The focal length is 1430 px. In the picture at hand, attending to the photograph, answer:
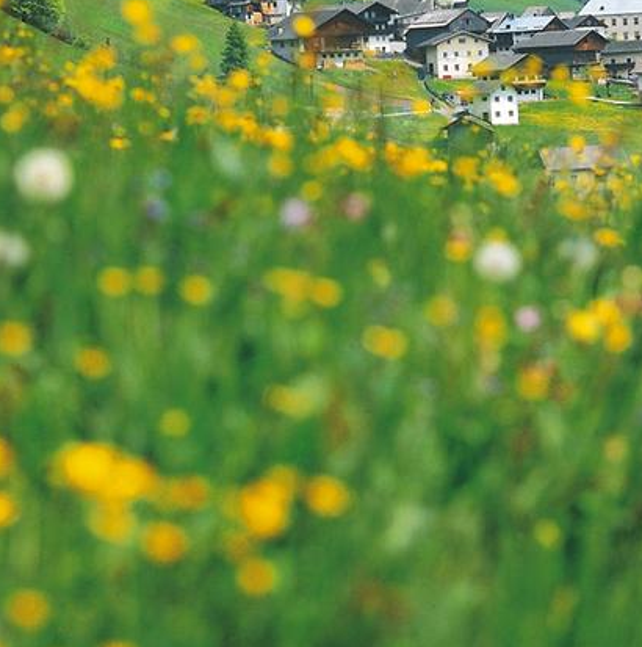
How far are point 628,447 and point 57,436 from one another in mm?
1916

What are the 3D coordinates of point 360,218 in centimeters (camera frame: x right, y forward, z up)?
(17, 605, 44)

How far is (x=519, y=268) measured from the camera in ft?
18.9

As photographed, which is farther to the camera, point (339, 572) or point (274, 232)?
point (274, 232)

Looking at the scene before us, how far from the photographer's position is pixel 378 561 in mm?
3746

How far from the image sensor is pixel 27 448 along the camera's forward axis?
4.23 m

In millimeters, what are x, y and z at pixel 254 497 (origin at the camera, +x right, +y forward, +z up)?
(-168, 3617, -439)

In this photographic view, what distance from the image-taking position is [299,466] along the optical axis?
4.29 metres

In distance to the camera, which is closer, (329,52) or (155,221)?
(155,221)

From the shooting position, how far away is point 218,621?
3596mm

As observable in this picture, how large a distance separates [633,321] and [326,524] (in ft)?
7.44

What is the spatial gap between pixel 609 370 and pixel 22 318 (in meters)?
2.08

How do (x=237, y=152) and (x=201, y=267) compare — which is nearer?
(x=201, y=267)

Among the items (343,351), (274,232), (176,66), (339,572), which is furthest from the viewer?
(176,66)

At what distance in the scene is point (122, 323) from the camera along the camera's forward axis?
4.67 m

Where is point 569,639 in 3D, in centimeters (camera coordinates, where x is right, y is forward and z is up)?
(68, 395, -87)

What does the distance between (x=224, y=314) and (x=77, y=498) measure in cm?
134

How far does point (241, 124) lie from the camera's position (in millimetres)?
7593

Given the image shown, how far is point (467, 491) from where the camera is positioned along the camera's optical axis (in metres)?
4.46

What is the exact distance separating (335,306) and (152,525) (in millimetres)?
1548

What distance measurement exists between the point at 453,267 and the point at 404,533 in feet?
6.88

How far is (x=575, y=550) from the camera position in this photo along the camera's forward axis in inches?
184

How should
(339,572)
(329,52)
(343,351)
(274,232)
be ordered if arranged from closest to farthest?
(339,572) → (343,351) → (274,232) → (329,52)
